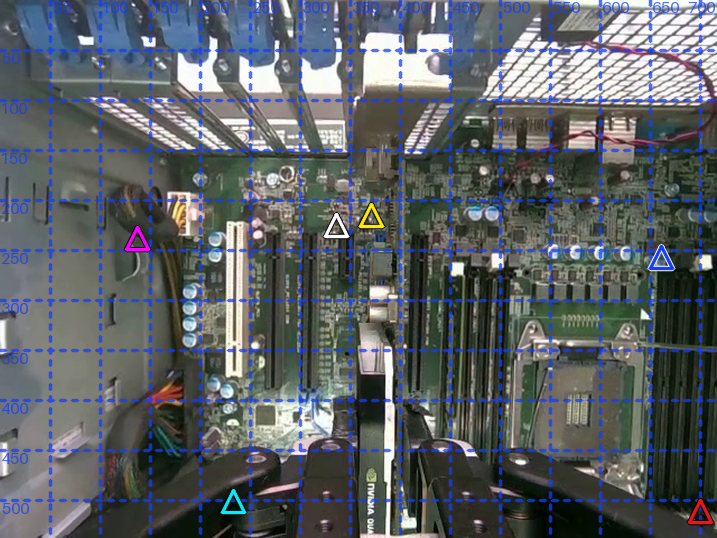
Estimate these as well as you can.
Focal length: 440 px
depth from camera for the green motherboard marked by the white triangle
Around 25.3 cm.
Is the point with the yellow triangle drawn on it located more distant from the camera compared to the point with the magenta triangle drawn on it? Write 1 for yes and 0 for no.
1
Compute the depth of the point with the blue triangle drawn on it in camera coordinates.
I'd say 24.5 cm.
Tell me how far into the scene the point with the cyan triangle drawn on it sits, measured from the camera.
It's roughly 8.9 cm from the lens.
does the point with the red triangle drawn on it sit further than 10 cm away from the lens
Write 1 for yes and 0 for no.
1
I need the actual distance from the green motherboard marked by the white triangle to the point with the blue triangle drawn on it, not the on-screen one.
Just about 18.4 cm.
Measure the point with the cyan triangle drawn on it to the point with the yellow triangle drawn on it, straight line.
Best guess: 18.5 cm.
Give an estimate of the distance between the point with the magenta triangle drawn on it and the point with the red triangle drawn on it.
That's roughly 34.0 cm.
